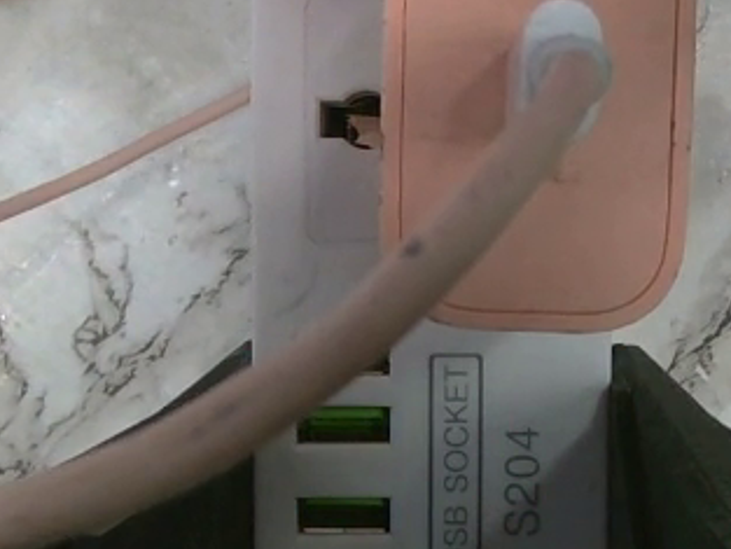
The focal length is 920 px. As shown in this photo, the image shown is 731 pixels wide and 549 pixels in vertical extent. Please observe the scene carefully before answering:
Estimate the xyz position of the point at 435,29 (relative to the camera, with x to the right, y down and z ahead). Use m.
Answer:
(0.006, -0.022, 0.080)

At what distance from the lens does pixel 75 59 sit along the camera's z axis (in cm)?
18.4

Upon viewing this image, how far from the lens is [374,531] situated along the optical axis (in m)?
0.125

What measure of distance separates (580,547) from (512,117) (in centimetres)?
6.8

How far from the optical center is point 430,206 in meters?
0.082

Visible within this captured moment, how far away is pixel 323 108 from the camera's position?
12.5cm

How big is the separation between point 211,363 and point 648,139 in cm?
13.7

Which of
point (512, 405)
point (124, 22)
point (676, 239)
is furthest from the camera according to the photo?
point (124, 22)

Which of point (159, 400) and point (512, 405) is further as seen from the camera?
point (159, 400)

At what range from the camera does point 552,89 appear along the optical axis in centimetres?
7.7

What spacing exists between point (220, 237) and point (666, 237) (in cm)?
12.7

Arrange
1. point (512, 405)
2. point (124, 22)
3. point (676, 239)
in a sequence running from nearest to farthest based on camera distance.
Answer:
point (676, 239), point (512, 405), point (124, 22)

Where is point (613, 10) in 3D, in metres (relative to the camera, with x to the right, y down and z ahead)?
(0.022, -0.024, 0.079)

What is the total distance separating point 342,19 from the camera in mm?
123

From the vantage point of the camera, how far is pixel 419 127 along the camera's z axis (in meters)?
0.081

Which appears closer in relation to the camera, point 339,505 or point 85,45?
point 339,505

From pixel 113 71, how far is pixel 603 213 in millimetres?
131

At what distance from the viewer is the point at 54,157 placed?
0.188 meters

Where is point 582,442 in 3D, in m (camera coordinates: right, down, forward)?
(0.029, 0.023, 0.122)

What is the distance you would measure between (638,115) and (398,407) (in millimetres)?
59

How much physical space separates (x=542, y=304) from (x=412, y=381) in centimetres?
4.5

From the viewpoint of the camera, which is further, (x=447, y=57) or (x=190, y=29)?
(x=190, y=29)

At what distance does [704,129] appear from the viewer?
0.629 feet
